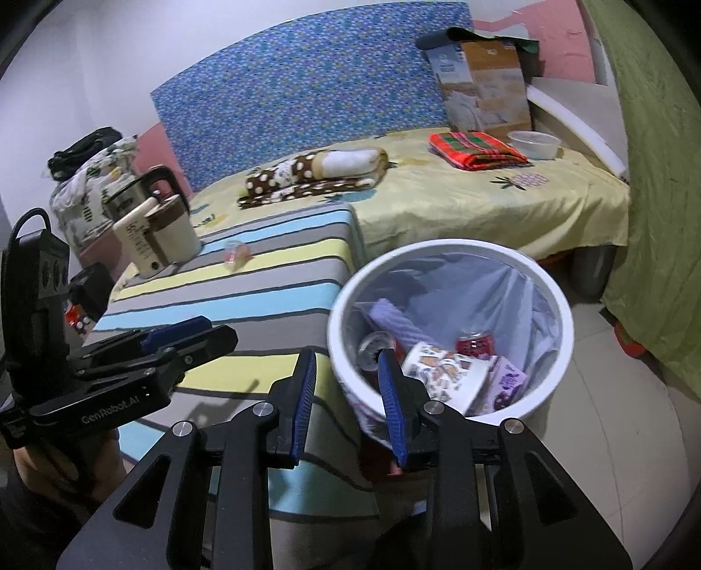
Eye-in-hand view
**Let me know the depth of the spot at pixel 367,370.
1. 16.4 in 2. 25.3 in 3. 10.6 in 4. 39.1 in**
3.

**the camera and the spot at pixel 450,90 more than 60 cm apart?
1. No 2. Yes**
2.

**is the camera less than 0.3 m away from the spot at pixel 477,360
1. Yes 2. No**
1.

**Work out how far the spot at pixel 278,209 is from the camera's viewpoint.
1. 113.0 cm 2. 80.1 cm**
2.

